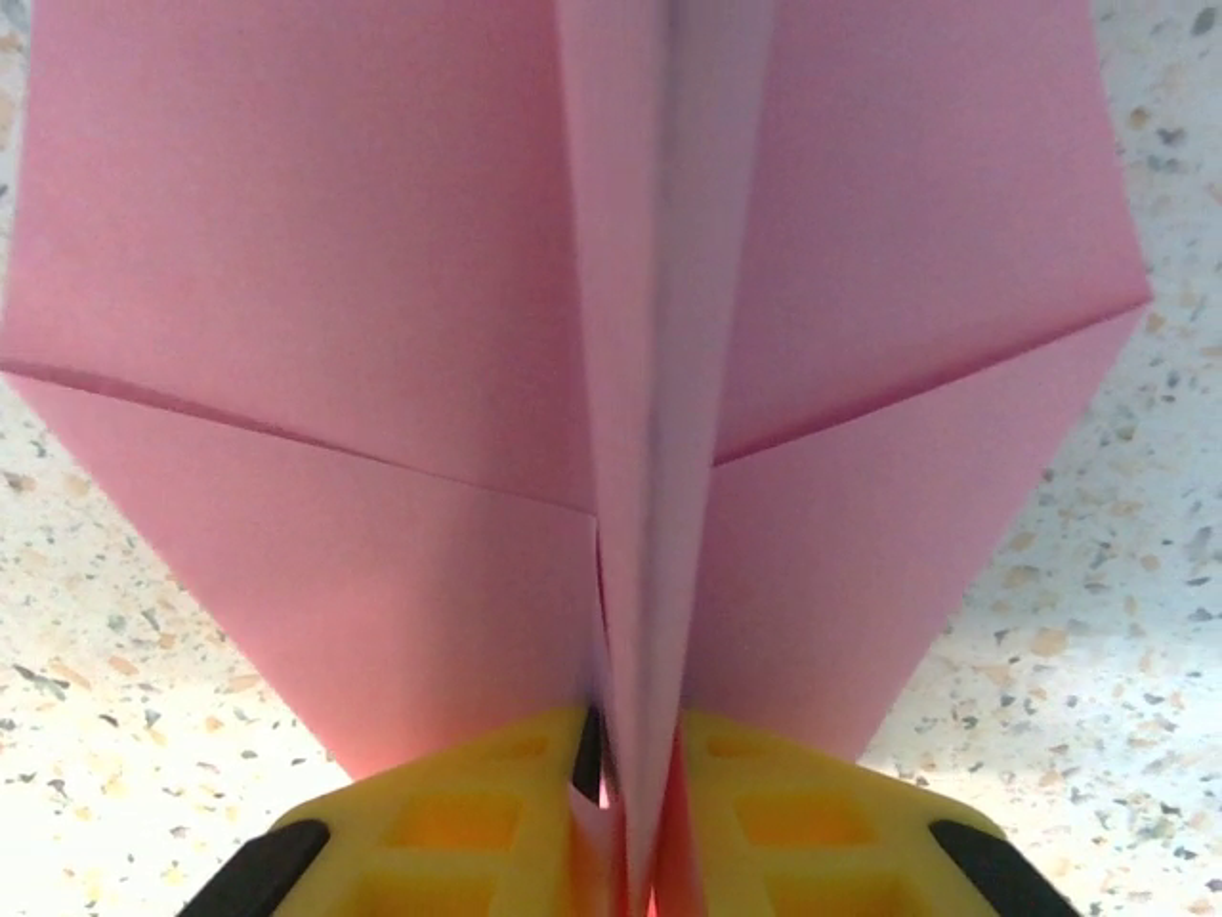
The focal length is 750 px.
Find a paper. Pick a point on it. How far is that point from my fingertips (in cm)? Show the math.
Where the fingertips would meet: pixel (624, 744), depth ≈ 9.3 cm
Paper: pixel (596, 306), depth ≈ 7.6 cm
Forward = object depth - fingertip depth = 7.6 - 9.3 = -1.7 cm
Right of the fingertips ≈ -0.3 cm
Down from the fingertips ≈ -5.1 cm
Total distance = √(forward² + right² + down²) = √((-1.7)² + (-0.3)² + (-5.1)²) = 5.4 cm
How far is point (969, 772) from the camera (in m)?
0.10
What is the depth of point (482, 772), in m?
0.07
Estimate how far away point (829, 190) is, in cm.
7.3
